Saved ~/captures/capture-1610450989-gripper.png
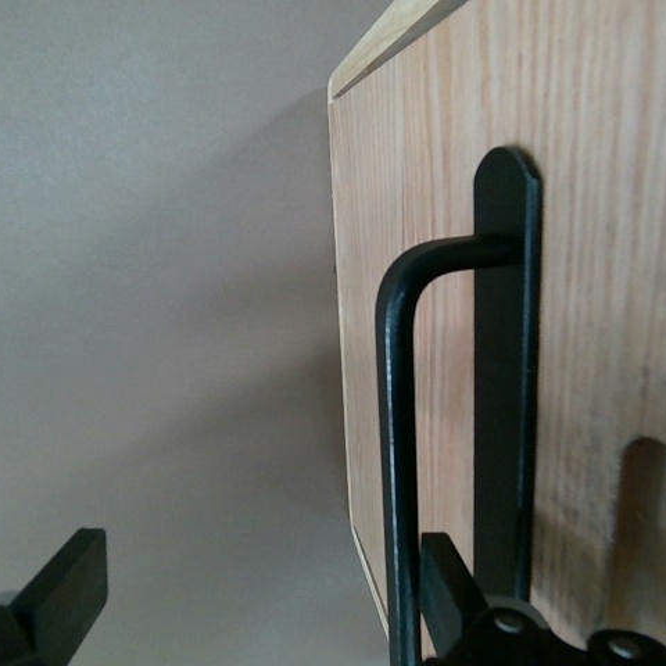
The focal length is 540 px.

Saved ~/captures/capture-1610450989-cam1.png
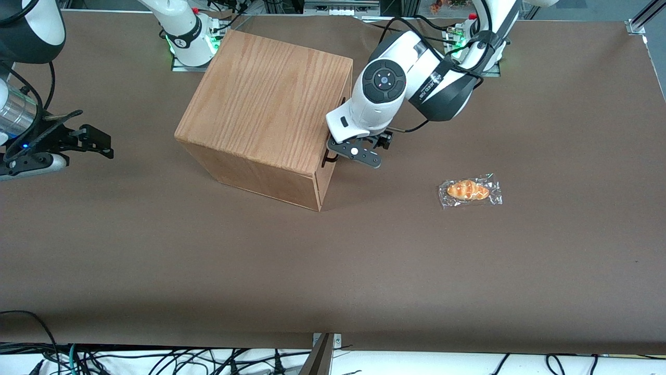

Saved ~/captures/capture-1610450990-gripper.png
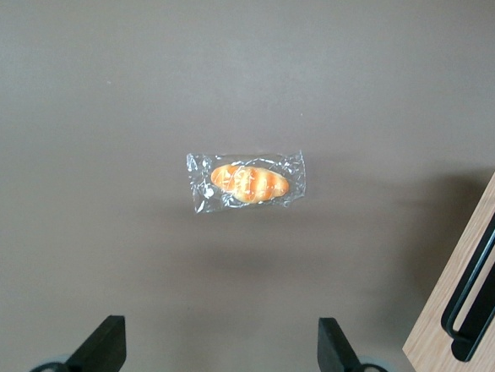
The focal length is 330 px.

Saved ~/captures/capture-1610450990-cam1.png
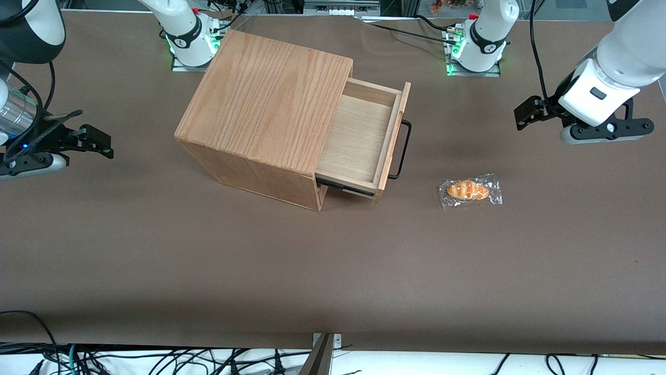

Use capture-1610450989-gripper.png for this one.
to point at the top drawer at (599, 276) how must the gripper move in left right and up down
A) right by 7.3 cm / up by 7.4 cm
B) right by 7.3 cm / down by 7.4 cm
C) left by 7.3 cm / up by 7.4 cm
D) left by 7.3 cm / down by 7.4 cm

A

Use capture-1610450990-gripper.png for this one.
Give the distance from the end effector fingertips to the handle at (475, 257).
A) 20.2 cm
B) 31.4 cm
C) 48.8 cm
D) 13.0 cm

B

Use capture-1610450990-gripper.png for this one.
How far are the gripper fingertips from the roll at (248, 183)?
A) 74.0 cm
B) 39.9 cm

B

